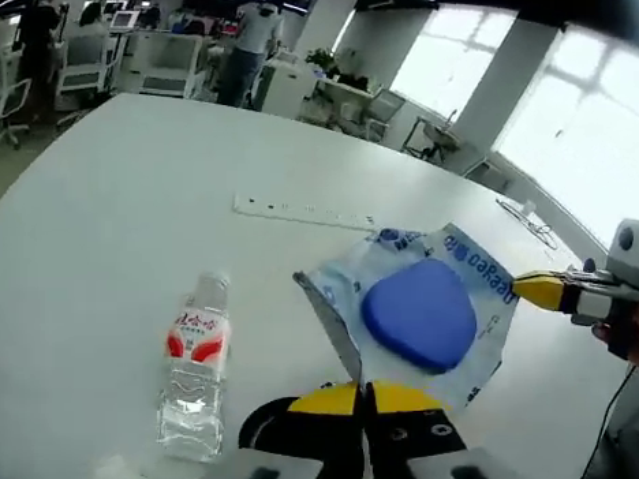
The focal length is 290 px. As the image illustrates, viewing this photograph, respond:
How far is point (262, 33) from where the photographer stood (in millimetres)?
2032

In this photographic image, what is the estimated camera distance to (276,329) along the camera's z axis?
291 millimetres

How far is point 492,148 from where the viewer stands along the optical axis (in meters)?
2.42

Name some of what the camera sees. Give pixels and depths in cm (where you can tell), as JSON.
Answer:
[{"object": "white table", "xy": [85, 231]}, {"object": "water bottle", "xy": [194, 374]}, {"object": "white power strip", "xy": [303, 213], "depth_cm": 48.8}]

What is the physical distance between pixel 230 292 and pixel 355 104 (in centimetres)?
342.6

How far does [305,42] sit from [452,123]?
3646 millimetres

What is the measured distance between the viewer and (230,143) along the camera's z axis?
2.033ft

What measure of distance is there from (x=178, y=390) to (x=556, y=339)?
69.0 centimetres

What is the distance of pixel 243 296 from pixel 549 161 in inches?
107.27

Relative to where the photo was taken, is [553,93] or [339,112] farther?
[339,112]

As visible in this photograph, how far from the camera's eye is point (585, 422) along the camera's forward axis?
0.26 m

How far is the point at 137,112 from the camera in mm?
612

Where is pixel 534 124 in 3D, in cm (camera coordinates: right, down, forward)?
(197.3, -114.4, 200.4)

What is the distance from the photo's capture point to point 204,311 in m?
0.21

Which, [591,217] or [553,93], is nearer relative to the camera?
[591,217]

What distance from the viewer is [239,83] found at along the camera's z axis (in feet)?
7.71

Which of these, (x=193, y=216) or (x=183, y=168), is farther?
(x=183, y=168)

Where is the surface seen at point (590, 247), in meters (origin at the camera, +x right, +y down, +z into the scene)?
(2.054, 0.030, 1.473)
